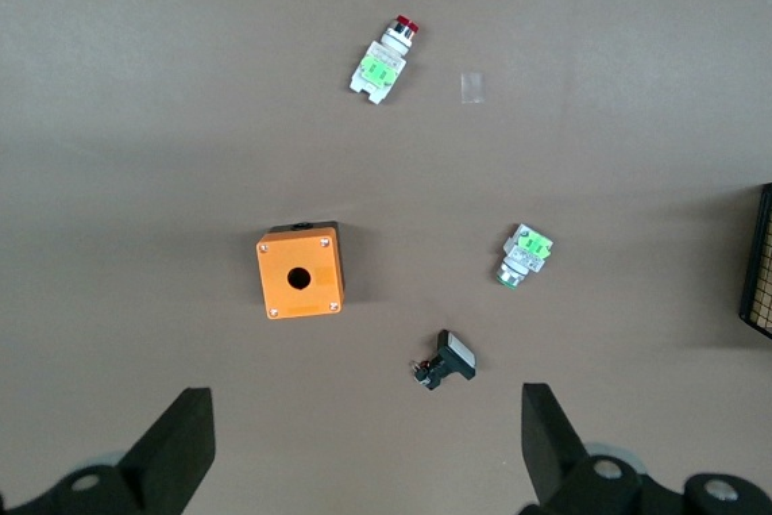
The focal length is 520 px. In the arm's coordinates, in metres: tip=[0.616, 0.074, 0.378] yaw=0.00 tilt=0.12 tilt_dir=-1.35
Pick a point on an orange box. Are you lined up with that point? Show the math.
Orange box: at (298, 254)
Spot straight below the gripper: (383, 184)
Offset right in the image ≈ -0.080 m
Offset up in the image ≈ -0.053 m
Image right, in the arm's axes = (cos(yaw), sin(yaw)) = (cos(0.00), sin(0.00)) = (1.000, 0.000)
Image up, in the arm's axes = (-sin(yaw), cos(yaw)) = (0.000, 1.000)
Move = offset right × image right + offset up × image up = -0.080 × (1.000, 0.000) + (-0.053) × (0.000, 1.000) = (-0.080, -0.053) m
New position = tip + move = (0.616, 0.074) + (-0.080, -0.053) = (0.536, 0.021) m
Length of the move = √((-0.080)² + (-0.053)²) = 0.096 m
Lined up (within 0.02 m)? 0.096 ≥ 0.02, so no
